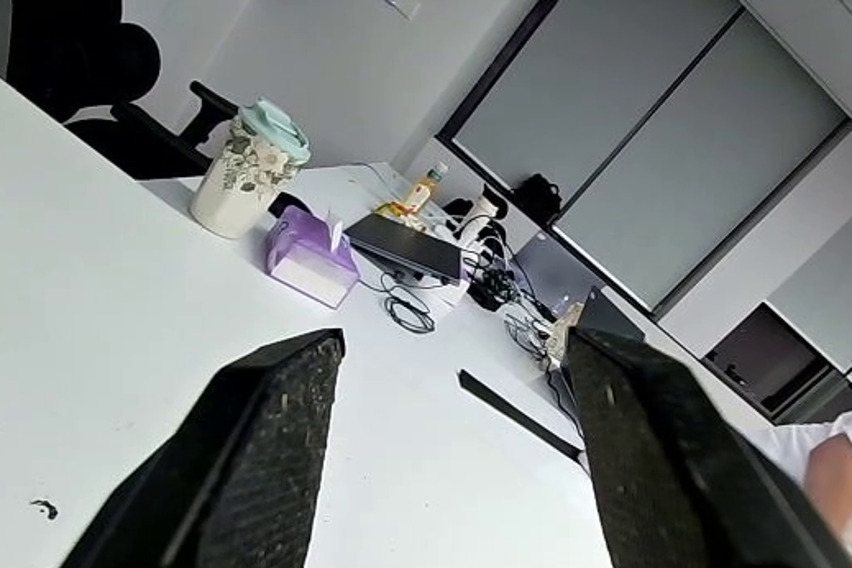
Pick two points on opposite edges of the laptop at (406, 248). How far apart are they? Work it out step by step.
True size ≈ 22.9 cm
Opposite edges: (352, 226), (460, 270)
Apparent size = √((460 - 352)² + (270 - 226)²) = 117 px
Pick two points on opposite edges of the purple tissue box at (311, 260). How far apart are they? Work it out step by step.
True size ≈ 9.0 cm
Opposite edges: (296, 290), (328, 229)
Apparent size = √((328 - 296)² + (290 - 229)²) = 69 px
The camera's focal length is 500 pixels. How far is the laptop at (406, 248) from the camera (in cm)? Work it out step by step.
Distance = focal length × true size / apparent size = 500 × 22.9 / 117 = 97.9 cm
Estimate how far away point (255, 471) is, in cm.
6.2
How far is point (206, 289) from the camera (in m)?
0.480
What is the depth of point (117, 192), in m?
0.507
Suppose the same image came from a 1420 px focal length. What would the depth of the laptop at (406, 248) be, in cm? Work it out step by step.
Distance = focal length × true size / apparent size = 1420 × 22.9 / 117 = 277.9 cm
